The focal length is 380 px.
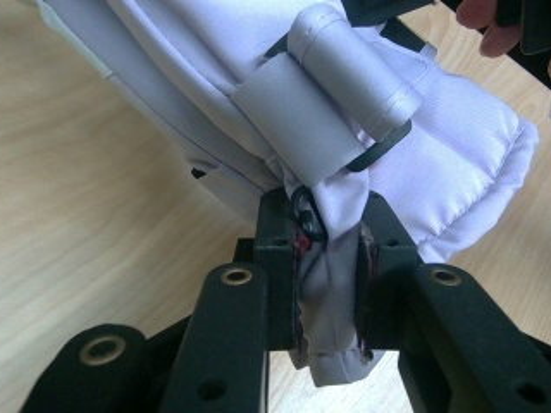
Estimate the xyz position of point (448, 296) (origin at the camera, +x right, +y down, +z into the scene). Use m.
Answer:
(0.030, 0.016, 0.065)

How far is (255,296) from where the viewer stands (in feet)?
0.218

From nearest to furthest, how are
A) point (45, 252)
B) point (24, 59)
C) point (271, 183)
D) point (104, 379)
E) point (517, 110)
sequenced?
point (104, 379)
point (271, 183)
point (45, 252)
point (24, 59)
point (517, 110)

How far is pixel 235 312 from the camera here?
6.2cm

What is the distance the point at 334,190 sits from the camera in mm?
88

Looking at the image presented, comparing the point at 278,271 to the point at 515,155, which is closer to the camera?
the point at 278,271

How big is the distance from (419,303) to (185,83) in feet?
0.243

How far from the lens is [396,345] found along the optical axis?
0.081 metres

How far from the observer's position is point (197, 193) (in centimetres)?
21.1

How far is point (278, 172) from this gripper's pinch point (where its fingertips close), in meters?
0.027

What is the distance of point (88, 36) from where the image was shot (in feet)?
0.324

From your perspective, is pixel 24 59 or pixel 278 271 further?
pixel 24 59

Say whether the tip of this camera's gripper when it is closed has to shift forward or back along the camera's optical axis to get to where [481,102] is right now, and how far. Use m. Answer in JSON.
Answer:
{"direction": "forward", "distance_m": 0.022}

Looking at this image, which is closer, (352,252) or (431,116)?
(352,252)

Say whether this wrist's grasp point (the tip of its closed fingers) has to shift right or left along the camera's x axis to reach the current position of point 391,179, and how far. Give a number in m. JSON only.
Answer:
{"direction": "right", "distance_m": 0.022}

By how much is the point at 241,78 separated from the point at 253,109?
0.012 meters

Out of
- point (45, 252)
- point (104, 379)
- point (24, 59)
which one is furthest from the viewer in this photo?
point (24, 59)

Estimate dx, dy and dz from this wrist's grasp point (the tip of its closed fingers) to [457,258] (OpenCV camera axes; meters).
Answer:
(0.104, 0.026, 0.122)

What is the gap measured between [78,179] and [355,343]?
169mm

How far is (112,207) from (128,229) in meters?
0.015

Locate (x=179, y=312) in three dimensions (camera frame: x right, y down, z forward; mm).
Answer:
(-46, 51, 180)

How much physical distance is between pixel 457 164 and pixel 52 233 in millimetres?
180

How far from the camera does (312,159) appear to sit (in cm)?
8.3

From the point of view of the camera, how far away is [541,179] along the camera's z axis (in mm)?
291

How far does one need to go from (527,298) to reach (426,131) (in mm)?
170

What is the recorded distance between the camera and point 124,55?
0.100 meters

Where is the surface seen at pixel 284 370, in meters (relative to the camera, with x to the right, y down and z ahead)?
(0.005, 0.079, 0.179)
